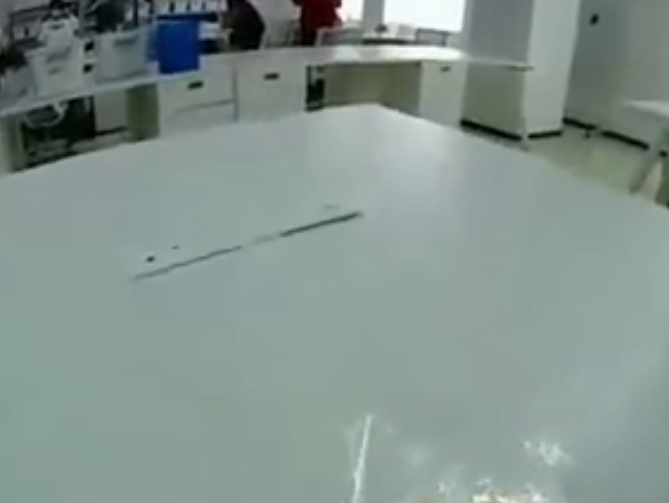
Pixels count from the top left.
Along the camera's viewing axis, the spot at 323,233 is 58.9 centimeters out.
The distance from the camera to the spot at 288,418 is 32.8 centimeters.
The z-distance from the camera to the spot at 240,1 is 396.1 centimeters.
